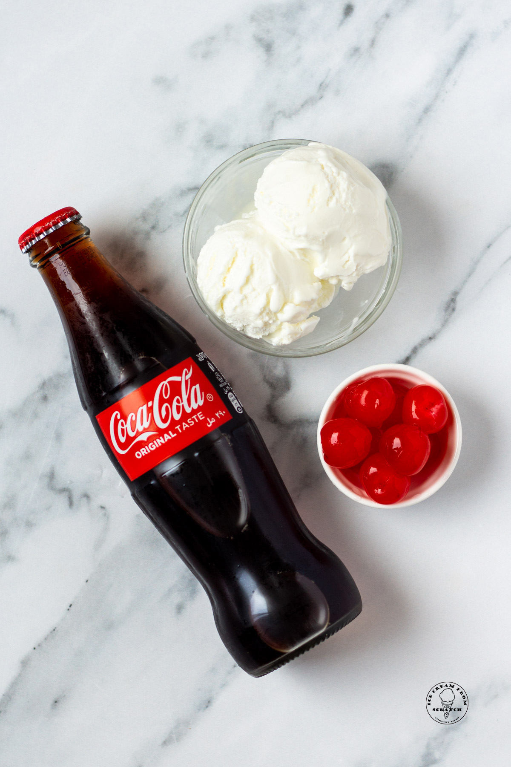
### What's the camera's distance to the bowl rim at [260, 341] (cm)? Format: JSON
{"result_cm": 35.5}

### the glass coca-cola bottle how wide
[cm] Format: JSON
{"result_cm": 6.1}

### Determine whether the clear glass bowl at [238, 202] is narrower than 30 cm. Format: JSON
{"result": true}

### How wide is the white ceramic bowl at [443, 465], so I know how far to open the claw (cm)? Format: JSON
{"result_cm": 6.7}

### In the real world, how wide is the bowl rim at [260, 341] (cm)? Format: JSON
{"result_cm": 10.4}

